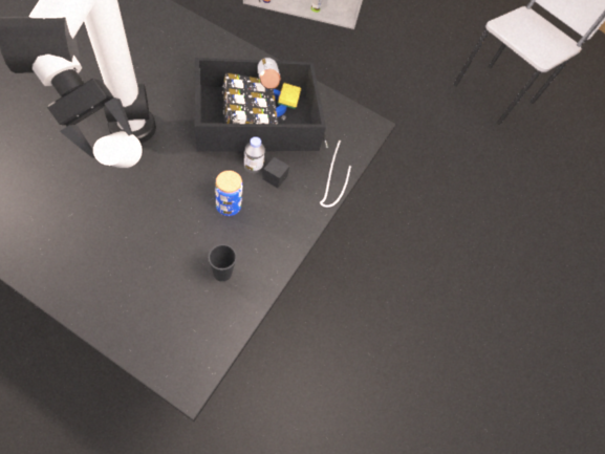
[request] need distance the box at <247, 101> to the block at <276, 172>
Use centimeters. Just the number.
[reply] 26
[request] How far do you reckon the jar at <229, 193> is from the can at <268, 73>? Use centimeters. Just the number.
[reply] 44
[request] Estimate the camera's range to the jar at <229, 193>. Use centimeters. Just the number.
[reply] 117
[request] Taking 200 centimeters as the threshold, is the block at <276, 172> beyond it from the camera?
[reply] No.
[request] Next, the distance between the spot at <229, 273> and the spot at <261, 40>. Use centimeters. Just the number.
[reply] 202
[request] i need the depth for the can at <268, 73>
Use centimeters. Just the number.
[reply] 134
[request] Camera-to-box at <247, 101> range? Use centimeters. Just the number.
[reply] 136
